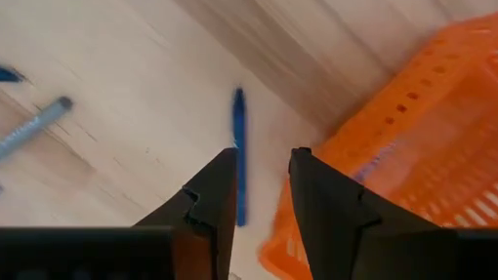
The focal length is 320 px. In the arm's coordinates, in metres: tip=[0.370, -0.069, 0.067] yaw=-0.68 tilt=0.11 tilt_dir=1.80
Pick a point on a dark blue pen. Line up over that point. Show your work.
Dark blue pen: at (239, 133)
Going straight down, the gripper lands at: (267, 103)
Error right in the image: about -0.016 m
Error up in the image: about -0.017 m
Image right, in the arm's axes = (cos(yaw), sin(yaw)) = (cos(-0.68), sin(-0.68)) = (0.778, -0.629)
Image up, in the arm's axes = (-sin(yaw), cos(yaw)) = (0.629, 0.778)
Move = error right * image right + error up * image up = -0.016 * (0.778, -0.629) + (-0.017) * (0.629, 0.778) = (-0.023, -0.003) m
Target = tip + move = (0.370, -0.069) + (-0.023, -0.003) = (0.347, -0.072) m
Distance to move = sqrt((-0.023)^2 + (-0.003)^2) = 0.023 m
Already lined up (within 0.02 m)? 0.023 >= 0.02, so no
